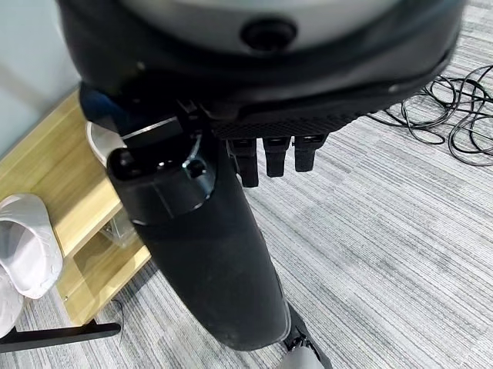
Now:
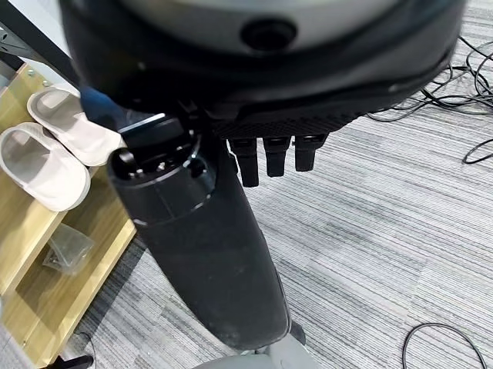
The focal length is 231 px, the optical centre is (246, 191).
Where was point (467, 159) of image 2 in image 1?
out of view
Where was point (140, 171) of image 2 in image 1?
on the gripper
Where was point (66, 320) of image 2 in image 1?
[108, 287]
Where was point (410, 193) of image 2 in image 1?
[484, 251]
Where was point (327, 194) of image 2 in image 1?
[387, 230]
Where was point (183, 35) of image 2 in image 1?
on the gripper
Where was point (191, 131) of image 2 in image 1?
on the gripper
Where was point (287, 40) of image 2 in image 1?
on the gripper
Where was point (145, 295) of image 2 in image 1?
hidden
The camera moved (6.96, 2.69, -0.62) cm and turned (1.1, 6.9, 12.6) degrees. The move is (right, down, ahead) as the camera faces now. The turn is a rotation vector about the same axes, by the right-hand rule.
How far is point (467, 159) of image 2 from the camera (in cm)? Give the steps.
Match in image 1: out of view, so can't triangulate
Estimated depth ≈ 52.4 cm
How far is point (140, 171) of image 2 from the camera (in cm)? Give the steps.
Match in image 1: it moves with the camera, so can't triangulate
Estimated depth ≈ 5.8 cm
